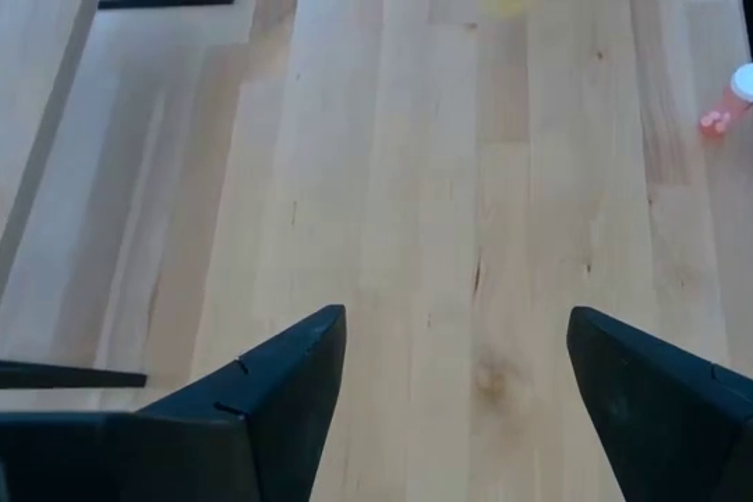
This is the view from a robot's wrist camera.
> From the fingertips, how far forward (along the gripper axis) is the small red-pink bottle?
0.249 m
> In the wrist camera's image, what's the vertical gap between the small red-pink bottle and the gripper's pointing direction?
0.062 m up
> From the jaws, how far left or right is the small red-pink bottle?
0.233 m right
